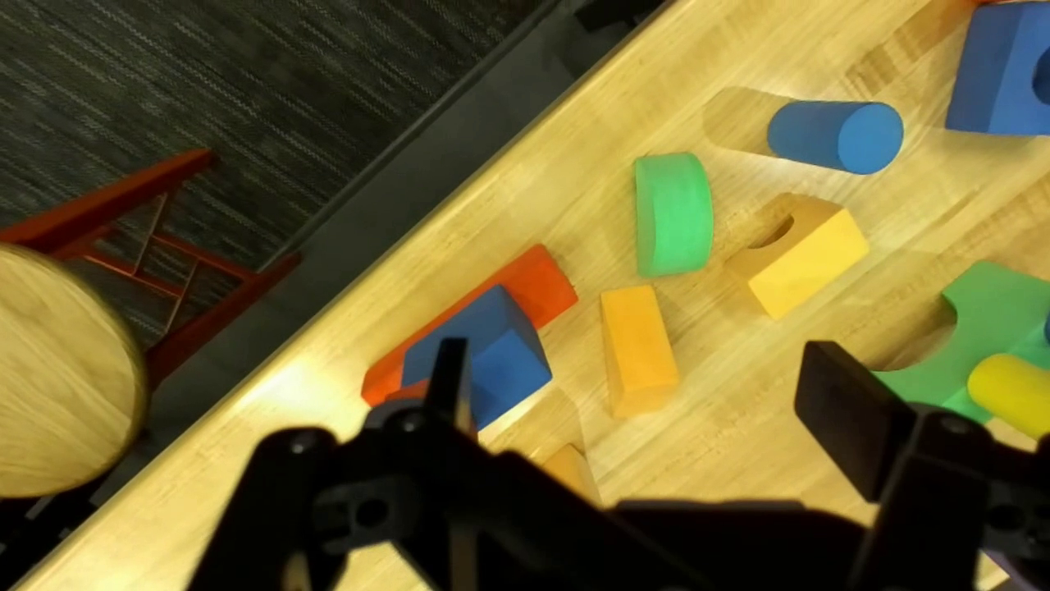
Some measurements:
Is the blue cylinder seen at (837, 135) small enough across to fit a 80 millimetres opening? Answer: yep
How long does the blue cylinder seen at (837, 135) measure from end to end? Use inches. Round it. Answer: 3 inches
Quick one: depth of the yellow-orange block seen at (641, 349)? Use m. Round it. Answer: 0.40 metres
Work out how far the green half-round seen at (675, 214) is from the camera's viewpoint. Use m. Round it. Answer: 0.36 metres
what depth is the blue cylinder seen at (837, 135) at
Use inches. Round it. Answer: 13 inches
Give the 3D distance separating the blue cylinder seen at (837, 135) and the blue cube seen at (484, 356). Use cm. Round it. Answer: 22 centimetres
